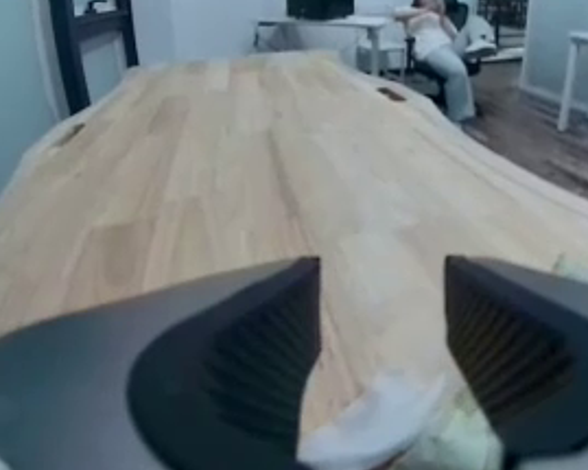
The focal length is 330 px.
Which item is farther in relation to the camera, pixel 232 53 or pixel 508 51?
pixel 508 51

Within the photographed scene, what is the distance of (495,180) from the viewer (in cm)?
36.6

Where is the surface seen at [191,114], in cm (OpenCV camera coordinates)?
(-21.8, -23.0, 65.3)

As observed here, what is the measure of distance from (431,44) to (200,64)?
1.815 m

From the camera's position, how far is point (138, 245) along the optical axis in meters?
0.352

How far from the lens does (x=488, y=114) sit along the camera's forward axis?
7.784 ft

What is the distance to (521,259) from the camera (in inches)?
10.58

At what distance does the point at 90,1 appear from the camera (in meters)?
1.338

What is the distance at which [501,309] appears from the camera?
7.2 cm

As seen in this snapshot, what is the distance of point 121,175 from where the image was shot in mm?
469

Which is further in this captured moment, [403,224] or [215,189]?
[215,189]

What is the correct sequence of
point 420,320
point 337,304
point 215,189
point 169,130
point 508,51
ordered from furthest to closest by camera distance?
point 508,51 → point 169,130 → point 215,189 → point 337,304 → point 420,320

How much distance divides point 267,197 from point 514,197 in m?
0.292

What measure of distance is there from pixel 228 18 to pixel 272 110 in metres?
2.766

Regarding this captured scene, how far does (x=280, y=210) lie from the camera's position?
0.377m

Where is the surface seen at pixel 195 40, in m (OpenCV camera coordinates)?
(-1.028, -1.743, 2.787)

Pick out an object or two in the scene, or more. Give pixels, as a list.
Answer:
- white wet wipe [368,420]

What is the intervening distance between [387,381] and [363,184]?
240 millimetres
